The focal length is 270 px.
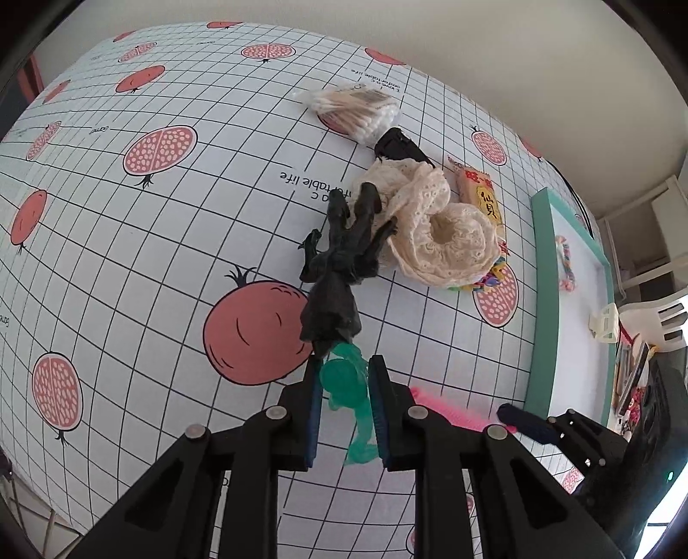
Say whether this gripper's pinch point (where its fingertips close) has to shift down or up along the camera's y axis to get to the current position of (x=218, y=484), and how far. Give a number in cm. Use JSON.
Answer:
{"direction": "down", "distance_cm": 2.1}

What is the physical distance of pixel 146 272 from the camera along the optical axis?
138 mm

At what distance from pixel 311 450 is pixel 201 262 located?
5.27 inches

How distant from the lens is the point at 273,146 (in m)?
0.185

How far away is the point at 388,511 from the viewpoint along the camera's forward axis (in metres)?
0.141

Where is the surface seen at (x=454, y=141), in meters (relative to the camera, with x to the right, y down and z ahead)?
(0.132, -0.183, 0.253)

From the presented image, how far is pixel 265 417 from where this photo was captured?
74 millimetres

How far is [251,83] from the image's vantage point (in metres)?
0.199

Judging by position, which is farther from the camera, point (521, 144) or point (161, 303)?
point (521, 144)

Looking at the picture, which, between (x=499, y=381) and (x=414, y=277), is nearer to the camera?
(x=414, y=277)

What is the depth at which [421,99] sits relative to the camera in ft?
0.862

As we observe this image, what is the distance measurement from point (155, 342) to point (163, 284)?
1.46 inches

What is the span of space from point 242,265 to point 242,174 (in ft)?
0.240

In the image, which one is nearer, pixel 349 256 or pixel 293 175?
pixel 349 256

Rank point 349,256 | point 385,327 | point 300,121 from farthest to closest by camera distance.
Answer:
1. point 300,121
2. point 385,327
3. point 349,256

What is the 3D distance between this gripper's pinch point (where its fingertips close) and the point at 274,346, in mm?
46

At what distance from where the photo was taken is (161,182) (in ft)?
0.502

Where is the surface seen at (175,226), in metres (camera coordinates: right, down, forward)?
(-0.115, -0.047, 0.150)

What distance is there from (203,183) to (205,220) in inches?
1.31

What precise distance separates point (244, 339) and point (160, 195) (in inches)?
4.97

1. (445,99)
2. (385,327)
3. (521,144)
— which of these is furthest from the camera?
(521,144)

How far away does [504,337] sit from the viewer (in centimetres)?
20.2

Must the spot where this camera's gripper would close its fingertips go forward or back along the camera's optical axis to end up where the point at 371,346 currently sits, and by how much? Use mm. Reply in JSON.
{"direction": "forward", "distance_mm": 37}

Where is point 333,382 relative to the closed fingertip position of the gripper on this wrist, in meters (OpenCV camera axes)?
(-0.004, 0.002, -0.022)

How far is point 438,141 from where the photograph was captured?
0.797 ft

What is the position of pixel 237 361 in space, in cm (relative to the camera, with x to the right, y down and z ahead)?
(-6.2, 3.8, 14.4)

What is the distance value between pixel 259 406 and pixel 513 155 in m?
0.439
